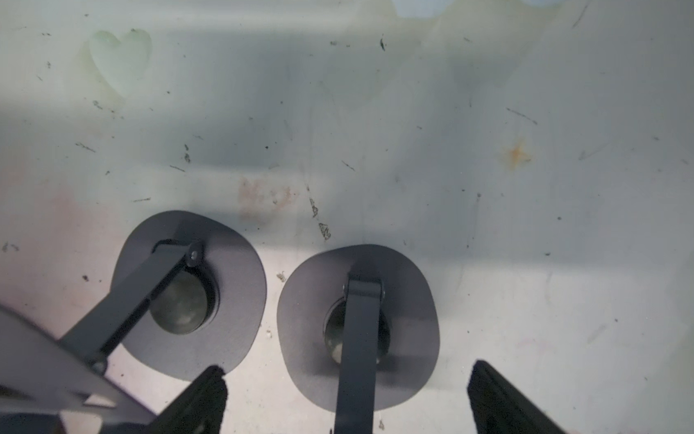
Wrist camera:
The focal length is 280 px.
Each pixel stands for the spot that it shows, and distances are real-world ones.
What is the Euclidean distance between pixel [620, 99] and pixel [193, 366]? 25.4 cm.
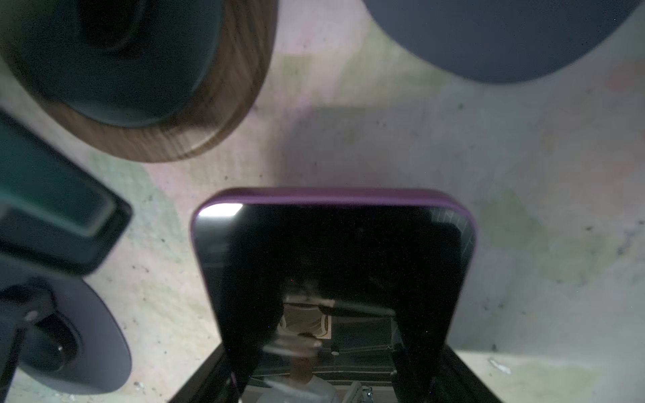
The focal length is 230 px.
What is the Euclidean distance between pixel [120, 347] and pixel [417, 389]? 14.4 cm.
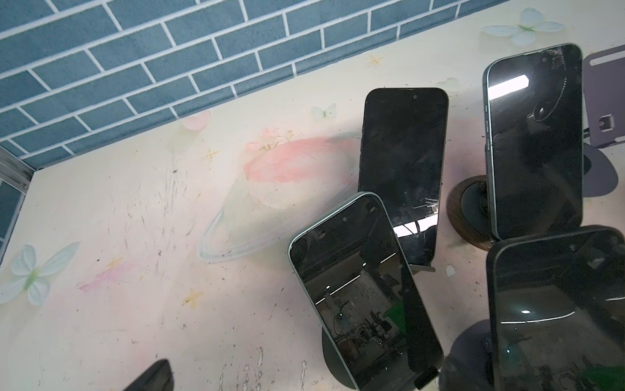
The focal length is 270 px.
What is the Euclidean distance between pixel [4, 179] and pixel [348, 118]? 63.6 cm.
